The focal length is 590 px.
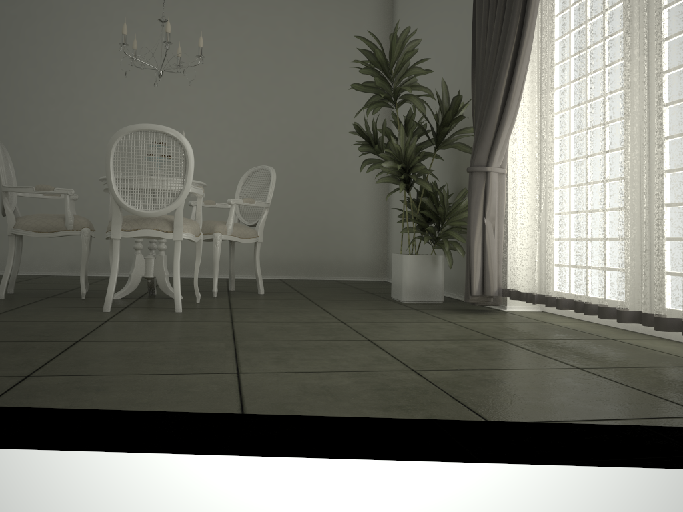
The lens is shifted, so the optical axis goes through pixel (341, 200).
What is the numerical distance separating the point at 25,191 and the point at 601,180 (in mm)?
3458

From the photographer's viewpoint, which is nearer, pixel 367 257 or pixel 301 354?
pixel 301 354

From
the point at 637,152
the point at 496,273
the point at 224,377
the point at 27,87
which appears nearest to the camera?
the point at 224,377

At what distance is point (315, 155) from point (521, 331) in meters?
4.19

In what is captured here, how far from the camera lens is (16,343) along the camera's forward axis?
2.27 m

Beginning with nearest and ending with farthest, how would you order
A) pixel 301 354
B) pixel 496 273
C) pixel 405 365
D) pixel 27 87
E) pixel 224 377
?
pixel 224 377
pixel 405 365
pixel 301 354
pixel 496 273
pixel 27 87

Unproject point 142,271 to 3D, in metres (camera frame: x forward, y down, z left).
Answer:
(4.14, 0.50, 1.40)

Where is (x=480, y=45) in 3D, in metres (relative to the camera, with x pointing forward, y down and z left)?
(4.02, -1.06, -0.95)

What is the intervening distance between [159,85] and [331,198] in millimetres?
2301

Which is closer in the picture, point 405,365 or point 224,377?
point 224,377

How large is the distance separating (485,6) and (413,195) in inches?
98.5

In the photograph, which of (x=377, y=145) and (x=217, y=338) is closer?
(x=217, y=338)

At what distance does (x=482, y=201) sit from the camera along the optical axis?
3.80 m

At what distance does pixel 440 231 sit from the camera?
444 cm

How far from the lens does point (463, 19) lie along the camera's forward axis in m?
4.93

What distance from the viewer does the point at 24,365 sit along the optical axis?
1904 mm

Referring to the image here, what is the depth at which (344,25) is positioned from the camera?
7015 mm

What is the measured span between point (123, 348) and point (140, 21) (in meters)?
5.21

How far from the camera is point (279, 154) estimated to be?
676 centimetres

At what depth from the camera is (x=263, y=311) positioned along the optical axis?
353cm

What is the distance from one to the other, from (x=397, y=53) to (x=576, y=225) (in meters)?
1.98

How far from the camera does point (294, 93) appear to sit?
684 centimetres

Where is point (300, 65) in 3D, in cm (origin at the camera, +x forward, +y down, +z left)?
(688, -157, 48)
